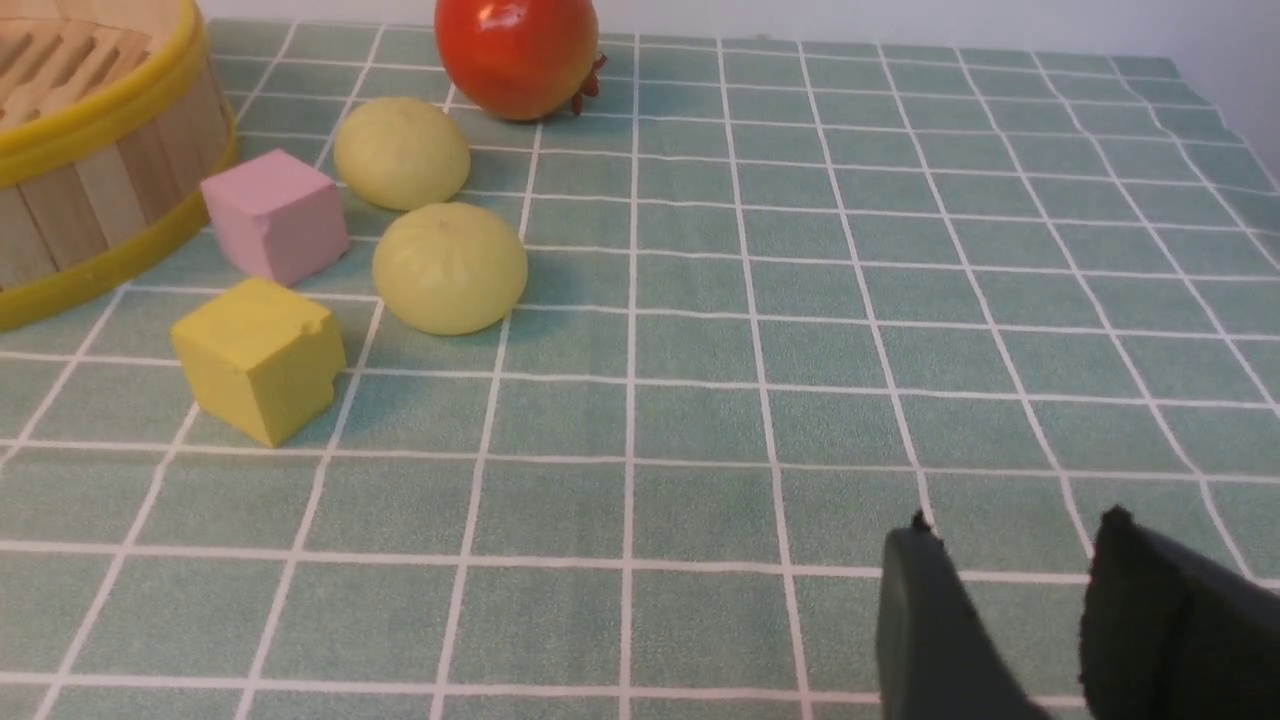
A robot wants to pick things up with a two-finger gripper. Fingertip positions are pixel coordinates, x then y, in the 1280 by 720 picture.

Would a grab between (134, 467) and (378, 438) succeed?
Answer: No

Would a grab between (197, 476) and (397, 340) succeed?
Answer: Yes

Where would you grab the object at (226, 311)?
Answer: [[153, 400], [380, 380]]

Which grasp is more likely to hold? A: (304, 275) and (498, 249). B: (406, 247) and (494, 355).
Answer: B

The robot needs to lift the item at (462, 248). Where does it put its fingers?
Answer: [[333, 315], [561, 265]]

